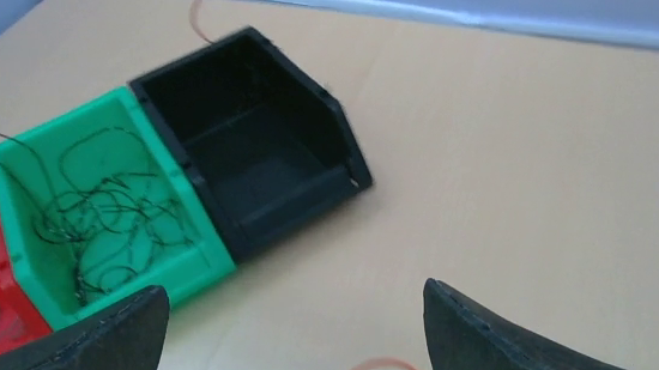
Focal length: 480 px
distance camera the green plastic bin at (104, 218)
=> The camera depth at the green plastic bin at (104, 218) is 15.9 inches.
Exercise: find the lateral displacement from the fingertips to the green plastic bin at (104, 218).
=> The left-right offset of the green plastic bin at (104, 218) with respect to the end effector is 6.7 inches to the left.
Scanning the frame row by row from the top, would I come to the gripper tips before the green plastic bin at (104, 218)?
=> No.
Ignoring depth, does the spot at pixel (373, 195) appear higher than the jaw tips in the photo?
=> Yes.
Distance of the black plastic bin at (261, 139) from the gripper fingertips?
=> Measured at the fingertips, my distance to the black plastic bin at (261, 139) is 12.3 inches.
